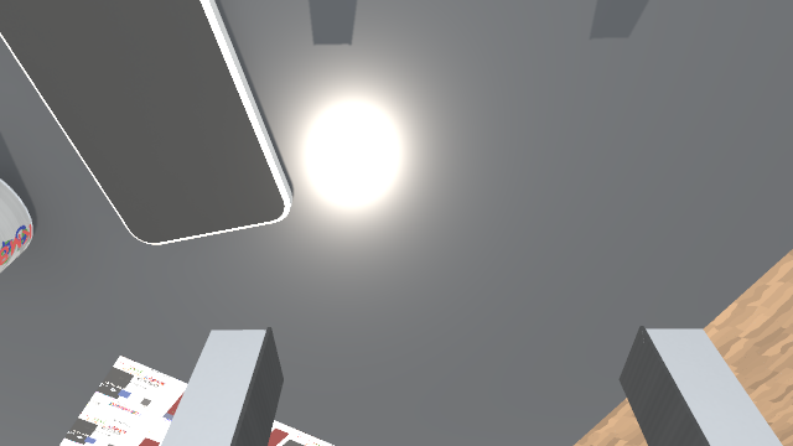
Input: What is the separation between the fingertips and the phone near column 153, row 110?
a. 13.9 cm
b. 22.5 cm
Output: a
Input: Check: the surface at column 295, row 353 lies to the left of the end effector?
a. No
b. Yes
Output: b
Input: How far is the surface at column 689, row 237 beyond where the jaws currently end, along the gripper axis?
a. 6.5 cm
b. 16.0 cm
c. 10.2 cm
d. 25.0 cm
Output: c
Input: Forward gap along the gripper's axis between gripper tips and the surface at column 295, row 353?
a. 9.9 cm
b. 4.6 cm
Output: a
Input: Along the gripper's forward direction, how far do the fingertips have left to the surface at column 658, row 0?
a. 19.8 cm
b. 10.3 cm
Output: b
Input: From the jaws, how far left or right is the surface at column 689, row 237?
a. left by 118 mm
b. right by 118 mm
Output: b
